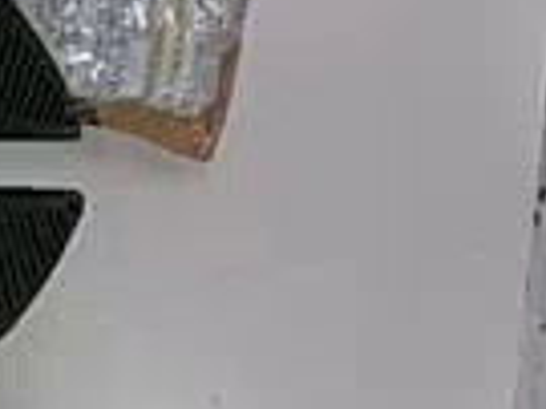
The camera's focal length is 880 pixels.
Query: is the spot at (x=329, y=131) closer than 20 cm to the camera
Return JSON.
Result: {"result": false}
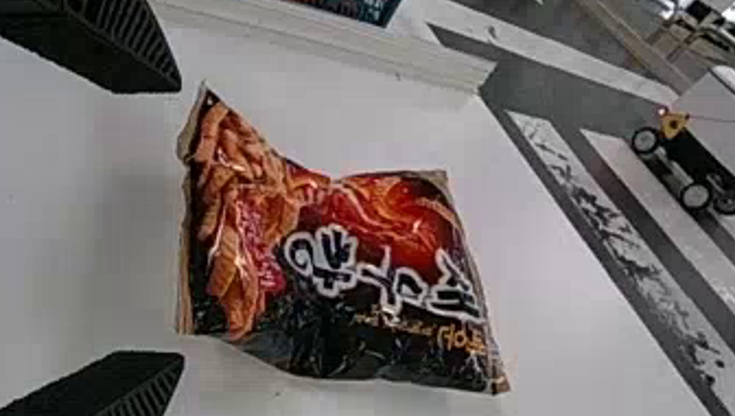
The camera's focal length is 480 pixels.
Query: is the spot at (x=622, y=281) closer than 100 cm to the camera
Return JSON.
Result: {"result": false}
